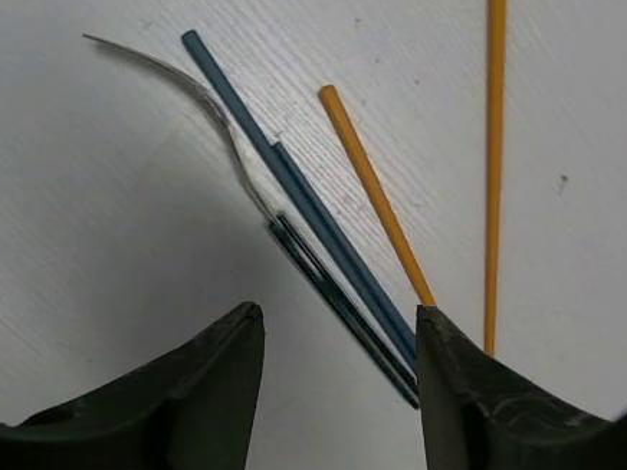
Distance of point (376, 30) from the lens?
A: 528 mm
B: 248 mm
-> B: 248 mm
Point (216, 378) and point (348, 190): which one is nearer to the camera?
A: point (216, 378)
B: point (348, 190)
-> A: point (216, 378)
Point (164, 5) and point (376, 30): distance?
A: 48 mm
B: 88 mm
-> B: 88 mm
